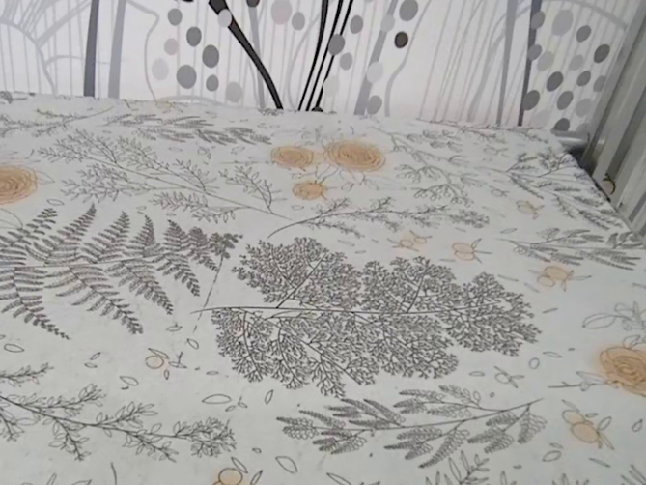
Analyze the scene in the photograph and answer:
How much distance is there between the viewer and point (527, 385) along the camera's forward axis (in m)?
0.282

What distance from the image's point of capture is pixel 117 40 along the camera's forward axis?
0.444 meters

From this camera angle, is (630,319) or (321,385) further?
(630,319)

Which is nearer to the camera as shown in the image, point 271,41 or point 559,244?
point 559,244

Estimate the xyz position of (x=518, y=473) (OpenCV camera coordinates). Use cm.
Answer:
(7.1, 8.1, 24.3)

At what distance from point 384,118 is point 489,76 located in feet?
0.251

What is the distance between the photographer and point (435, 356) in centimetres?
28.8

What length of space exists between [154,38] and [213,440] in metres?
0.300

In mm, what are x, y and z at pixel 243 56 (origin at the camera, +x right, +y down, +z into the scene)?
(-57, -115, 461)

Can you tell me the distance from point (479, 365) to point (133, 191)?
20.2 cm

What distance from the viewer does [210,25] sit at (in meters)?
0.449

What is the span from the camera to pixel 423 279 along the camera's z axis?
333 mm

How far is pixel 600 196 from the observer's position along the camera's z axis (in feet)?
1.414

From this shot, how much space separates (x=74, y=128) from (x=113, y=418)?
0.231 m

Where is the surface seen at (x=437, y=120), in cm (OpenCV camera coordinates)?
(7.9, -7.8, 50.1)

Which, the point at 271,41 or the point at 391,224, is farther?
the point at 271,41

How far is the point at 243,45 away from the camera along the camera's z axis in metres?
0.458

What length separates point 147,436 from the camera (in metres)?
0.226

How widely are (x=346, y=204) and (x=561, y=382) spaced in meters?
0.149

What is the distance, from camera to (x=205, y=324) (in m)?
0.281

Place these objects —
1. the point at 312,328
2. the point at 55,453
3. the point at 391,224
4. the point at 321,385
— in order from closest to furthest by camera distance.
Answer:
the point at 55,453 < the point at 321,385 < the point at 312,328 < the point at 391,224

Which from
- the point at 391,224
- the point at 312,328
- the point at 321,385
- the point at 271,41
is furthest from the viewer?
the point at 271,41

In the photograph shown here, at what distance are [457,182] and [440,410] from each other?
0.611ft
